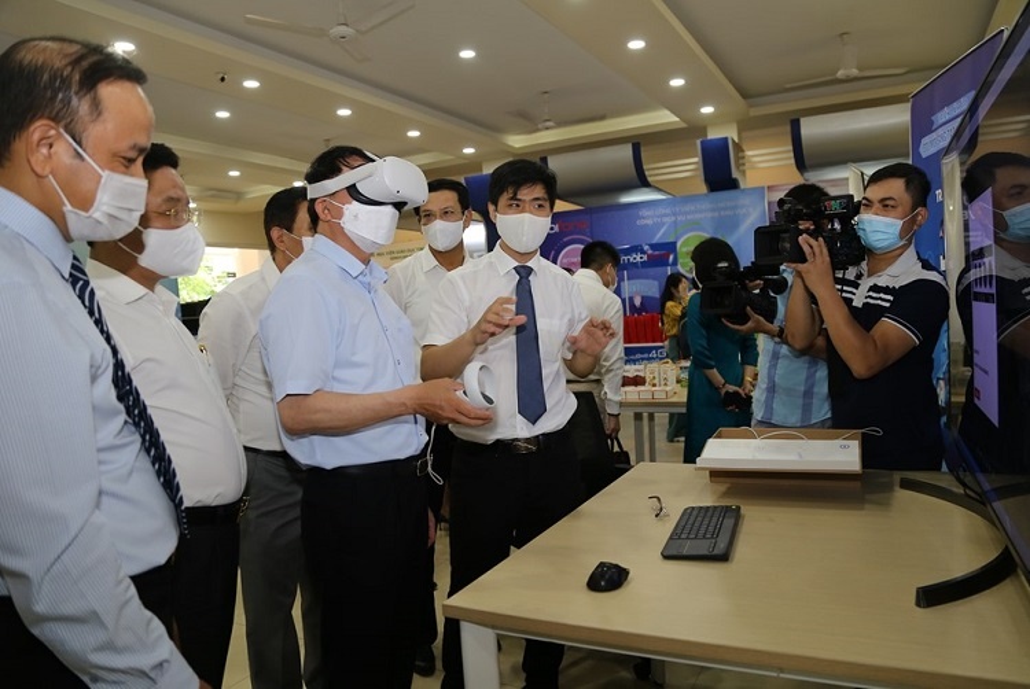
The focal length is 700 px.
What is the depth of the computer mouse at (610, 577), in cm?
135.4
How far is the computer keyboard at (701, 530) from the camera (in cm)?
154.6
